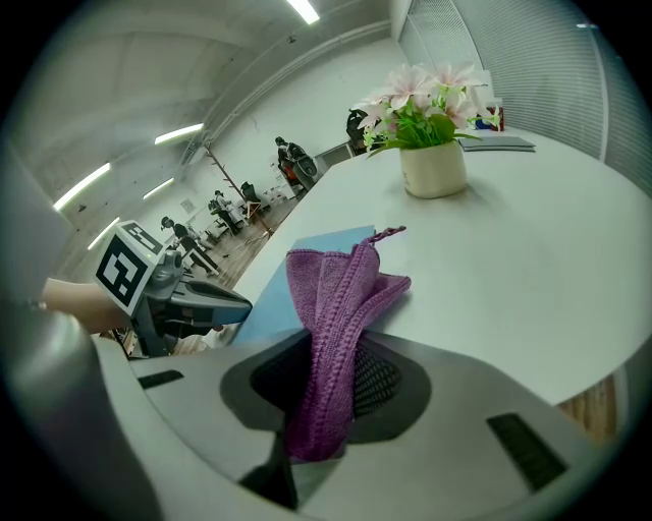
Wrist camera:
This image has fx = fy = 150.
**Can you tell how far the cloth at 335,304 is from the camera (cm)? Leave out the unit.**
9.8

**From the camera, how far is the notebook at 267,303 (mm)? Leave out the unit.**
193

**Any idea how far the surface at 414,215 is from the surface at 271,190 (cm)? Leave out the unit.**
514.0

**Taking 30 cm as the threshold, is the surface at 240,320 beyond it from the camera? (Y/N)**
N.

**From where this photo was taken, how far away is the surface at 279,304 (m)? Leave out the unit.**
0.180

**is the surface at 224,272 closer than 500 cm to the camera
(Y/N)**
Y.

